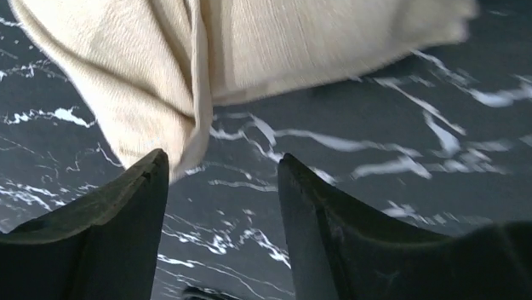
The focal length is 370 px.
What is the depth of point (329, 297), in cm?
7.6
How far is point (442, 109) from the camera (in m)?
0.132
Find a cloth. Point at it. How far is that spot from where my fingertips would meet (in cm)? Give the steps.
Where the fingertips would meet: pixel (221, 157), depth ≈ 14.9 cm
Cloth: pixel (197, 7), depth ≈ 12.5 cm
Forward = object depth − fingertip depth = 12.5 − 14.9 = -2.4 cm
Right of the fingertips ≈ -0.8 cm
Down from the fingertips ≈ -5.4 cm
Total distance = √(forward² + right² + down²) = √((-2.4)² + (-0.8)² + (-5.4)²) = 6.0 cm
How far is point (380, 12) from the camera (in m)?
0.104
